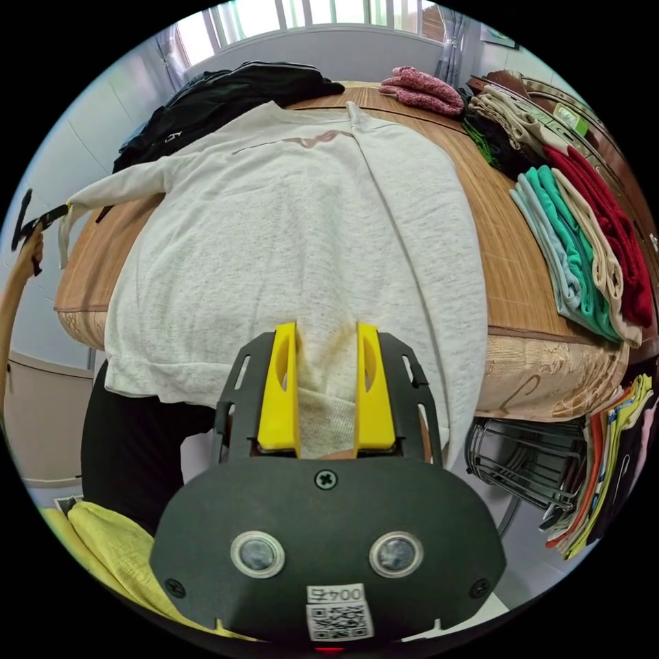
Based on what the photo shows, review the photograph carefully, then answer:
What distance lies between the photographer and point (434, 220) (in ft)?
0.510

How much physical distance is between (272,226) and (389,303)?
166mm

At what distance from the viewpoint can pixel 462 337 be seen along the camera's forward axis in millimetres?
136

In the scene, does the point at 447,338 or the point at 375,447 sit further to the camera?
the point at 447,338

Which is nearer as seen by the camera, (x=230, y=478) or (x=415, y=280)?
(x=230, y=478)

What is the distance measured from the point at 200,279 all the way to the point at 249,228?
8.8 centimetres

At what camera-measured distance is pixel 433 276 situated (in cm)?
15.1

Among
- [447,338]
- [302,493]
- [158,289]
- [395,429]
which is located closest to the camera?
[302,493]

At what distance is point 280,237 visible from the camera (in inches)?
7.94

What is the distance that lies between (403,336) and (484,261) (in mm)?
192

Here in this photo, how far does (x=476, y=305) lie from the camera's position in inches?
5.26

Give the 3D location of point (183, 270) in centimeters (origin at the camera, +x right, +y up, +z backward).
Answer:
(-19.4, 8.4, -20.7)

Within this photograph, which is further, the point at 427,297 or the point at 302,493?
the point at 427,297

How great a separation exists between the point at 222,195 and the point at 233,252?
0.507 ft

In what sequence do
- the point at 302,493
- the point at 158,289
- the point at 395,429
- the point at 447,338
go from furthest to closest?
1. the point at 158,289
2. the point at 447,338
3. the point at 395,429
4. the point at 302,493

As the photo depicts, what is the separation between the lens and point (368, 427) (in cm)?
6.6

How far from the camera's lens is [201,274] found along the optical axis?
0.658 feet

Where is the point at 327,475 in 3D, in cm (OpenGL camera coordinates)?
(0.0, -4.1, -4.7)

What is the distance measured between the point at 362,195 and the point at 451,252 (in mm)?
141

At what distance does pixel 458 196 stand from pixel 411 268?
109mm

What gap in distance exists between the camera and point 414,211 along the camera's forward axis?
0.547 ft

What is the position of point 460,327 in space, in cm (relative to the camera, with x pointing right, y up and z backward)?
(11.1, 0.5, -13.7)

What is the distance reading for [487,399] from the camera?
7.83 inches
